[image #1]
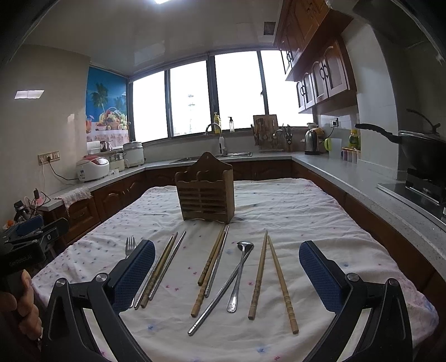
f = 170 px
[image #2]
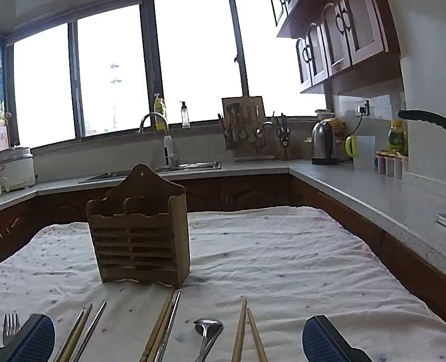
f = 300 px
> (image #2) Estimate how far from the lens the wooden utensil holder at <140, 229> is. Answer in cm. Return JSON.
{"answer_cm": 41.9}
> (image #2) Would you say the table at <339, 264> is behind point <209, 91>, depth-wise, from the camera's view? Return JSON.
{"answer": false}
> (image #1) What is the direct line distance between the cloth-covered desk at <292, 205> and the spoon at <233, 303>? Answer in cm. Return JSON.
{"answer_cm": 37.3}
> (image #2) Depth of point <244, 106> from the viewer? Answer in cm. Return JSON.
{"answer_cm": 184.5}
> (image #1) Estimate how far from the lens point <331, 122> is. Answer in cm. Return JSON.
{"answer_cm": 149.0}
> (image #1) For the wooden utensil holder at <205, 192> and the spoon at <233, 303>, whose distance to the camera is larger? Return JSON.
{"answer": "wooden utensil holder"}
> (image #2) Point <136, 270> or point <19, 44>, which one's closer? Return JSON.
{"answer": "point <136, 270>"}
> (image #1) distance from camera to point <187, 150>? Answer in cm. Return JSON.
{"answer_cm": 209.7}
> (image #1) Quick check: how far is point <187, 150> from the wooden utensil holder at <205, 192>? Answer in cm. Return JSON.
{"answer_cm": 178.5}
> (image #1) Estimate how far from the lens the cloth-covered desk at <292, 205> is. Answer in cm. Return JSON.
{"answer_cm": 50.1}
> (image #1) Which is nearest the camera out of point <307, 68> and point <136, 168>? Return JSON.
{"answer": "point <307, 68>"}
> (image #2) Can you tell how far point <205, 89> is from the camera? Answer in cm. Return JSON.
{"answer_cm": 215.0}
